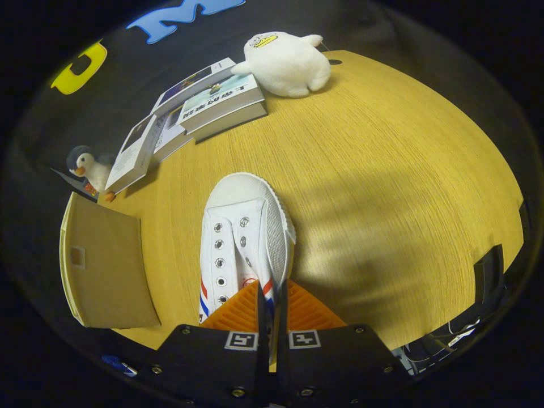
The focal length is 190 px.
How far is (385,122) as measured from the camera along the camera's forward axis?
21.7cm

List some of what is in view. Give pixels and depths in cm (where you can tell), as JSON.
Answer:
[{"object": "storage box", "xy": [103, 266]}, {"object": "desk", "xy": [386, 187], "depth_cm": 18.8}]

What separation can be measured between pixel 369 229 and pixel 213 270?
0.162 metres

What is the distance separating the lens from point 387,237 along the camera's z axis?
0.169 metres

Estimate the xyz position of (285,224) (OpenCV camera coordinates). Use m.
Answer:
(0.011, 0.017, 0.140)

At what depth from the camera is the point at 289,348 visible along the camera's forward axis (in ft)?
0.173

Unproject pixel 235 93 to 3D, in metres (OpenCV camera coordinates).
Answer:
(-0.063, -0.219, 0.264)

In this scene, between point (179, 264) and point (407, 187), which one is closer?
point (407, 187)

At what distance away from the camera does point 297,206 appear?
222mm

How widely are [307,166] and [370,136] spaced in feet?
0.348

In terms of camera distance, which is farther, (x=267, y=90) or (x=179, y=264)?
(x=267, y=90)

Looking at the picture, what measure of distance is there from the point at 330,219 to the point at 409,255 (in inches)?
4.13

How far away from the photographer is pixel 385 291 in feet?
0.483

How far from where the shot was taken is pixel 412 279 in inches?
5.48

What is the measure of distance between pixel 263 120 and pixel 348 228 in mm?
255

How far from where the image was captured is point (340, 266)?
0.582ft

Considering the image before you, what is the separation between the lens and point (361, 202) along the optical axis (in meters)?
0.194

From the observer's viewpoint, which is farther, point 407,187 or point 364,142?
point 364,142
